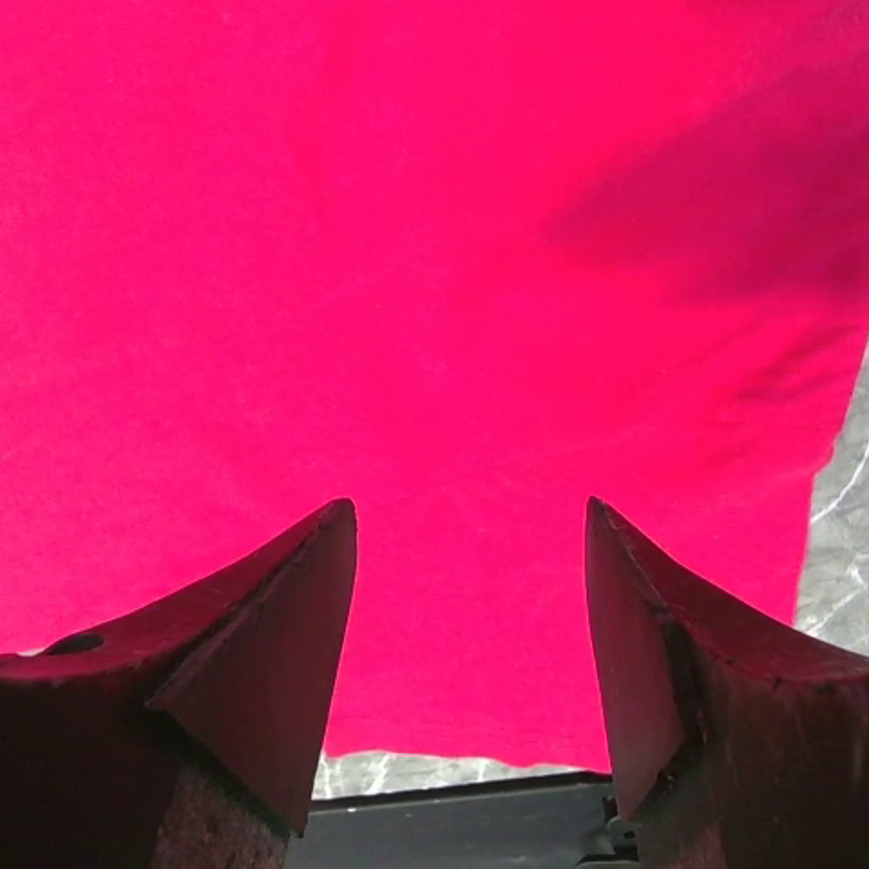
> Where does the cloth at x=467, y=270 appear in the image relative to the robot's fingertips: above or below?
Above.
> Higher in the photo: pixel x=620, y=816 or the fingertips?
The fingertips.
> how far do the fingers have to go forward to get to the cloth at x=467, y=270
7.9 cm.
